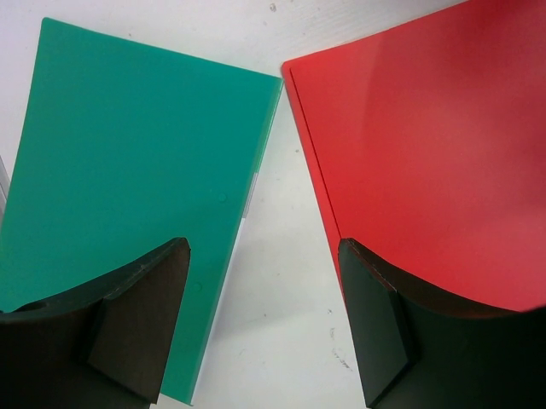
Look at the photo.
(1) I need to know which is nearer the camera, the point at x=120, y=323 or the point at x=473, y=170.
Solution: point at x=120, y=323
(2) I want to know how far the point at x=443, y=67 is from the camera. (Unit: centimeters) Just the number.
Solution: 28.0
(3) Please compute the straight-line distance between the point at x=473, y=170 and the point at x=282, y=236. (Unit: centimeters) Just the number.
Solution: 17.5
(4) The point at x=385, y=129 is how far from the camera (centimeters)? Just the number.
Solution: 29.0
(5) Please determine how far apart the point at x=443, y=67 and the point at x=324, y=159 are. (Unit: centimeters) Just the number.
Solution: 12.6
